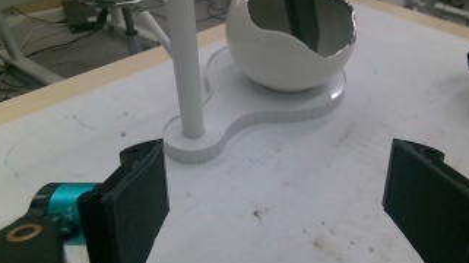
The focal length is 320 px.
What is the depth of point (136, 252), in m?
0.079
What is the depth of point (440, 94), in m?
0.386
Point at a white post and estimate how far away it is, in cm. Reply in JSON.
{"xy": [180, 6], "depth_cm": 21.0}
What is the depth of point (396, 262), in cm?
22.4
